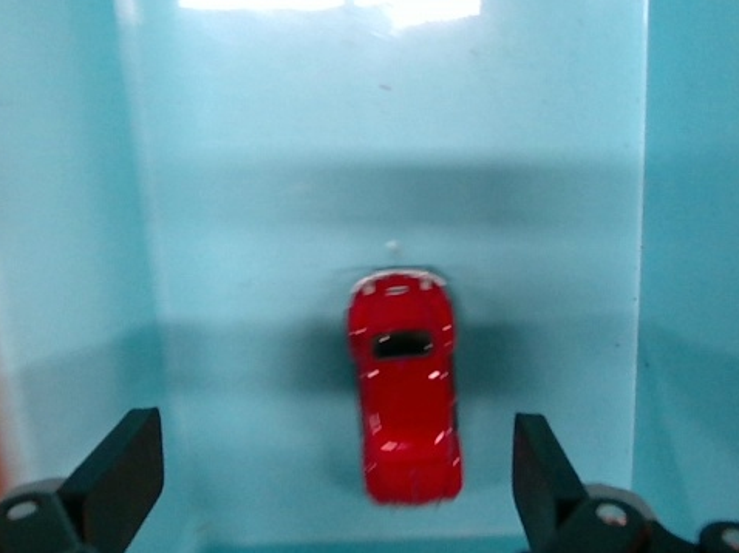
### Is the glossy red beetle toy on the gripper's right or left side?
right

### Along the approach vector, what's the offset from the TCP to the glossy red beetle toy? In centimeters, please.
7.9

